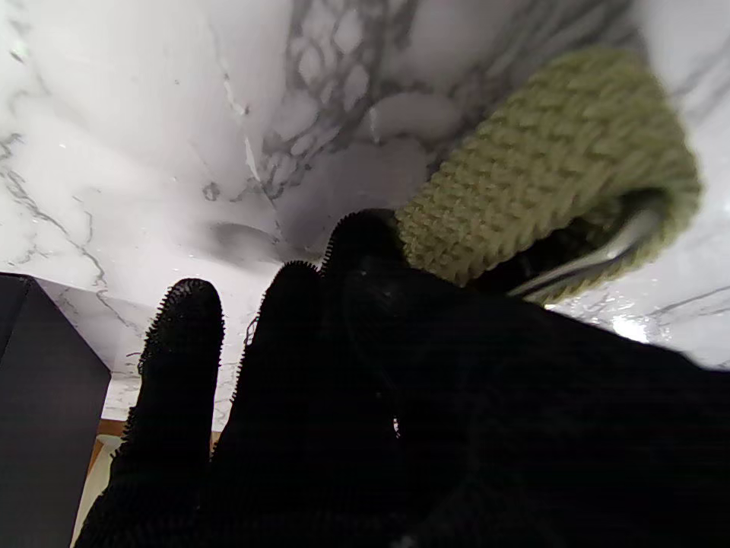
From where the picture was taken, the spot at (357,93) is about 91 mm away.
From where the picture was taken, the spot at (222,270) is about 154 mm away.
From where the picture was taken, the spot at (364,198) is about 122 mm away.
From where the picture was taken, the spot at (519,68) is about 88 mm away.
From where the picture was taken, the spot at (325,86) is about 89 mm away.
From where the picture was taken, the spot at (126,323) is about 195 mm away.
